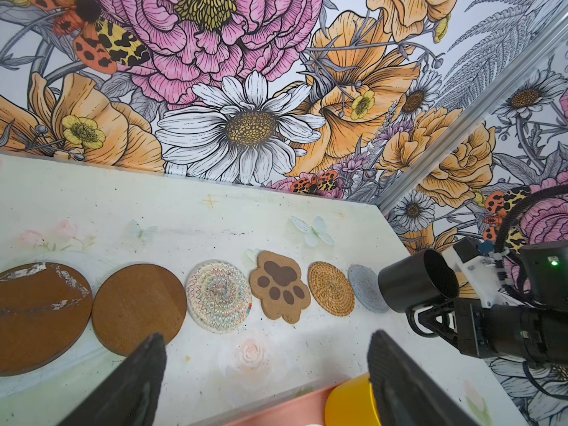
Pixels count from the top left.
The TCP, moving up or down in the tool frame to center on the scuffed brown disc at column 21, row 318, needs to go 5.2 inches down.
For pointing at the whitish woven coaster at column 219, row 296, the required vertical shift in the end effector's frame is down.
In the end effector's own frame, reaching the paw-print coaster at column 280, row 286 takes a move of 1.0 inches to the right, 9.4 inches down and 11.0 inches forward.
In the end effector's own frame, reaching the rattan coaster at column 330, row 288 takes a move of 5.0 inches to the right, 11.1 inches down and 12.5 inches forward.
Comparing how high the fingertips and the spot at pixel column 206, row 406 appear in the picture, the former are higher.
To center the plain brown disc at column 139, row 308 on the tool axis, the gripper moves 6.2 inches to the left and 6.6 inches down.
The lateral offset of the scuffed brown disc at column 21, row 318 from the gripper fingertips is 9.9 inches to the left.
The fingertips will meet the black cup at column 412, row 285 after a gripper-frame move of 9.8 inches to the right, 9.0 inches down and 10.6 inches forward.
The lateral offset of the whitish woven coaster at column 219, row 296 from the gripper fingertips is 2.8 inches to the left.
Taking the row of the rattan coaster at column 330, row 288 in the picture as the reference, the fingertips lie below it.
